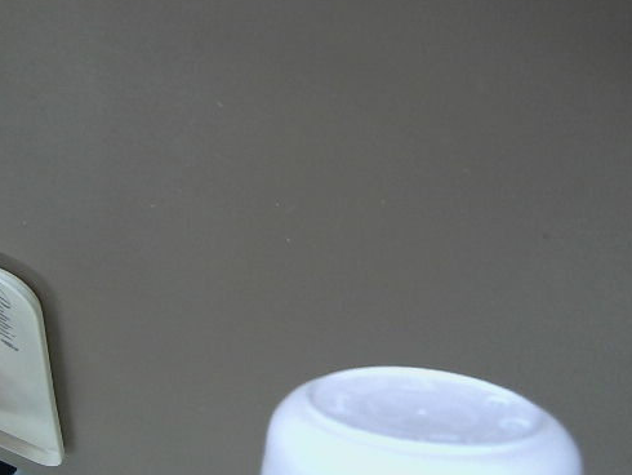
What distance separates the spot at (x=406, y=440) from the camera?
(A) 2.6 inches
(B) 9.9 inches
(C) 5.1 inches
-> (C)
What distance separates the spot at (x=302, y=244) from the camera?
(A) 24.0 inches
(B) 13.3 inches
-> (B)
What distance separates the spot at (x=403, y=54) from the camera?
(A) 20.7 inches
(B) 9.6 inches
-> (B)
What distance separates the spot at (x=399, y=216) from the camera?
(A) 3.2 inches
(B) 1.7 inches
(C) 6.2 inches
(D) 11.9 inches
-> (D)
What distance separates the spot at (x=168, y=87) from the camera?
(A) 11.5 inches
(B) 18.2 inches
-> (A)
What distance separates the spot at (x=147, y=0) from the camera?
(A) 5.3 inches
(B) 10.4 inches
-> (B)
